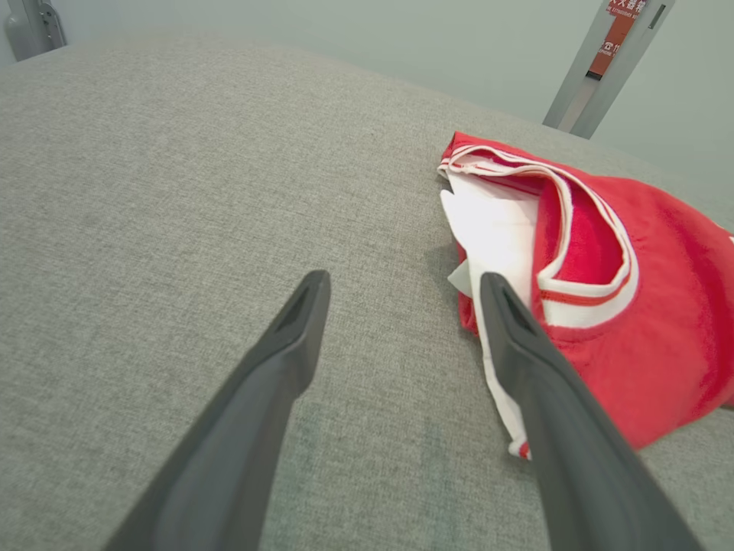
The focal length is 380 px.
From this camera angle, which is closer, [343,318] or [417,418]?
[417,418]

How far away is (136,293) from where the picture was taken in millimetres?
164

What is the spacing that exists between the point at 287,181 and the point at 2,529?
7.24 inches

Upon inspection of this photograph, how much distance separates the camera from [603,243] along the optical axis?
0.559 ft

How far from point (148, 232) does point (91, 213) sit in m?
0.03

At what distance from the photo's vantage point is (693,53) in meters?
0.53

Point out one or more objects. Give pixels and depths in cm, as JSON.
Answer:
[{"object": "red sign", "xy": [618, 34], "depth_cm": 55.2}]

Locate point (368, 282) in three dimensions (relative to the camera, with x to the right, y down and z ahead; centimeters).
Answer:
(0.1, 0.3, 18.5)

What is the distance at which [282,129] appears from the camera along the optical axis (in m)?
0.26

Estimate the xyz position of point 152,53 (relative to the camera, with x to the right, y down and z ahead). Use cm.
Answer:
(-18.7, -19.4, 32.7)

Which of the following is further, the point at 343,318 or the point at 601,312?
the point at 343,318

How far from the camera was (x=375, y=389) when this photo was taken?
0.504ft

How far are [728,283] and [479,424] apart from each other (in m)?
0.14

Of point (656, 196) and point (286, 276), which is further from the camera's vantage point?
point (656, 196)

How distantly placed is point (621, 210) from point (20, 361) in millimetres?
284

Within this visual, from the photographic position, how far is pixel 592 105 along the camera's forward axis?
0.63m

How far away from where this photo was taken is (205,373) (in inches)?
5.86

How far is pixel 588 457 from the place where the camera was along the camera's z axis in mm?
60
